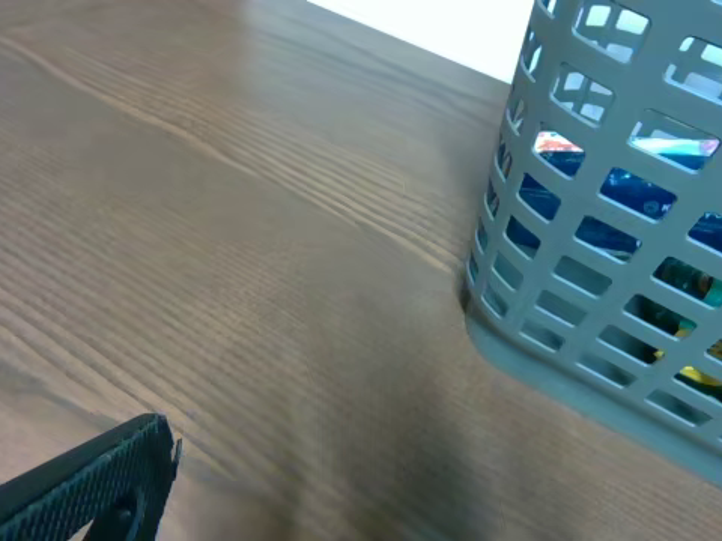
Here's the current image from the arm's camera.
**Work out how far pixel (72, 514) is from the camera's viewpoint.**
~73 mm

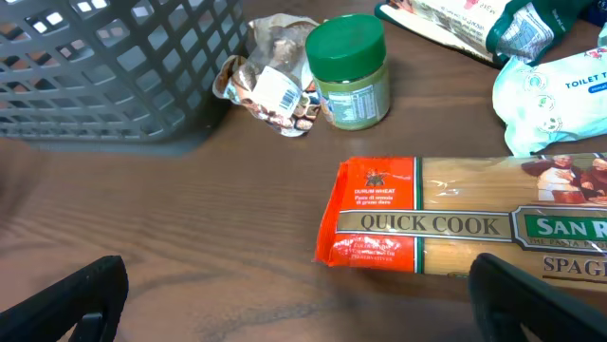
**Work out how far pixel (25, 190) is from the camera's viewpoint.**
~385 mm

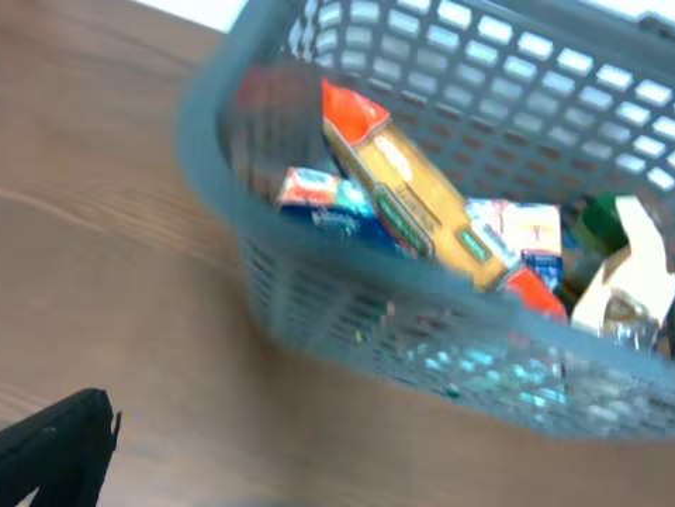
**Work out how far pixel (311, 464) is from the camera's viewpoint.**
~409 mm

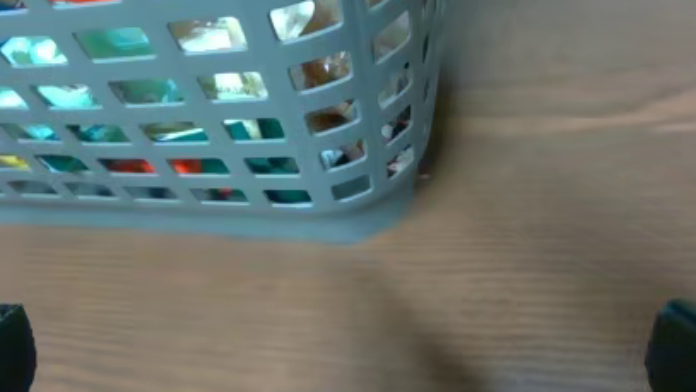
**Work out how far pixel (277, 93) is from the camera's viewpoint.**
~189 mm

